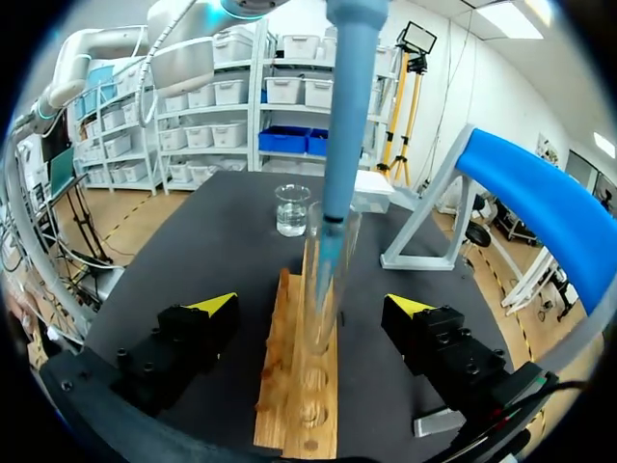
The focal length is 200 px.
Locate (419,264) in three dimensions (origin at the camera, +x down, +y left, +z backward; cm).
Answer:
(7.3, -19.8, -33.4)

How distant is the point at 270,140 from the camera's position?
5.239 feet

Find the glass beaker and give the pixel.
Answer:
(294, 208)

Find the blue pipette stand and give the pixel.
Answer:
(540,206)

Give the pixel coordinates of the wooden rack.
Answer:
(300, 386)

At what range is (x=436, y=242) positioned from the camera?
41.4 centimetres

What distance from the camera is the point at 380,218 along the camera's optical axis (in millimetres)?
479

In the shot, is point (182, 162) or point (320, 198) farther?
point (182, 162)

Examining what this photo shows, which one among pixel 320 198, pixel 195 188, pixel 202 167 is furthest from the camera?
pixel 195 188

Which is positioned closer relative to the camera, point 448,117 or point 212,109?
point 212,109

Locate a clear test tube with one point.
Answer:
(322, 265)

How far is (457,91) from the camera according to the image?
159.6cm

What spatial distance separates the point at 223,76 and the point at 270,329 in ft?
8.083

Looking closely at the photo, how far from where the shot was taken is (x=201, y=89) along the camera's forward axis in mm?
1377

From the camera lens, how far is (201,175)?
1.823 meters

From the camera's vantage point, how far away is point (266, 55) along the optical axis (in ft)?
4.240

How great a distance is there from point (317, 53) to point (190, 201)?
1719 millimetres

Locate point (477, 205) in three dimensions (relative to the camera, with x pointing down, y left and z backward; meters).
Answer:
(-0.165, -1.414, -1.317)

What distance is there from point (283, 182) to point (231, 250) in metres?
0.317

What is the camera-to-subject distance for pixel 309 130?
6.425 ft

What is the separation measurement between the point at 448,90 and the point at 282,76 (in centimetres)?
193.7
